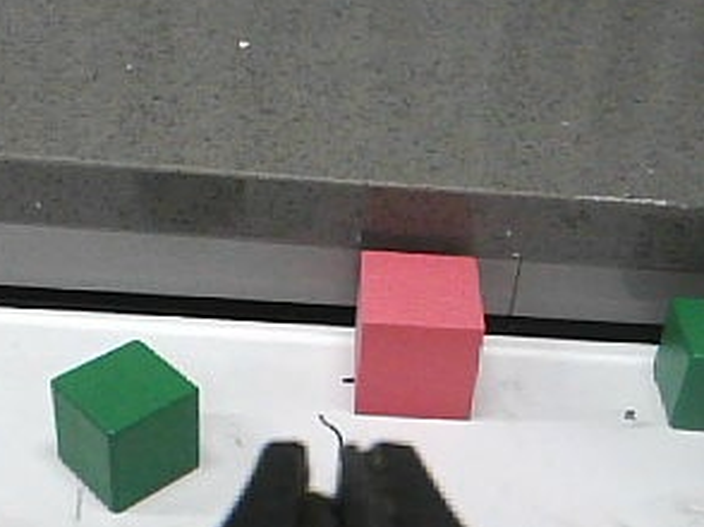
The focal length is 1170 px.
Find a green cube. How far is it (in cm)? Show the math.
Pixel: (128, 410)
Opposite edges: (63, 458), (192, 384)
Size in pixels = √((192 - 63)² + (458 - 384)²) = 149 px
True size ≈ 7.0 cm
Distance = focal length × true size / size in pixels = 1170 × 7.0 / 149 = 55.0 cm
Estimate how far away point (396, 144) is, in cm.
62.8
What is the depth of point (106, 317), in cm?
64.4
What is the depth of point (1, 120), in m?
0.620
